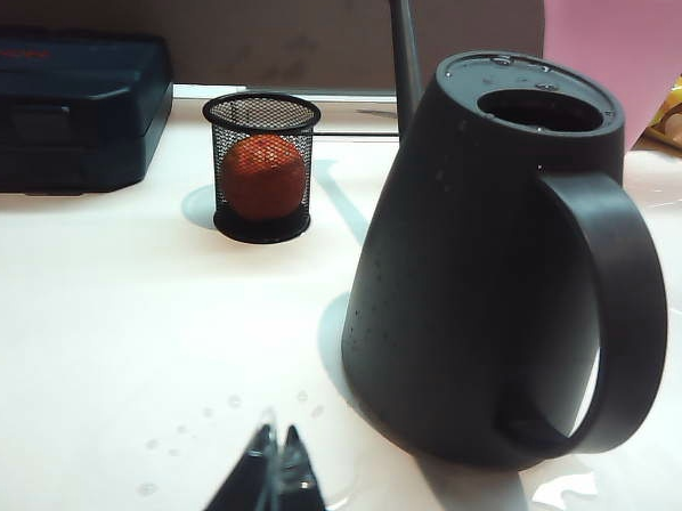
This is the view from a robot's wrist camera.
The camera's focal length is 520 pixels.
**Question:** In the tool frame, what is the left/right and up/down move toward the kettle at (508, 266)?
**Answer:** 3.1 in right, then 1.1 in down

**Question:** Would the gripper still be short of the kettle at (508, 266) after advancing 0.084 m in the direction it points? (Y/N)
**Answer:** Y

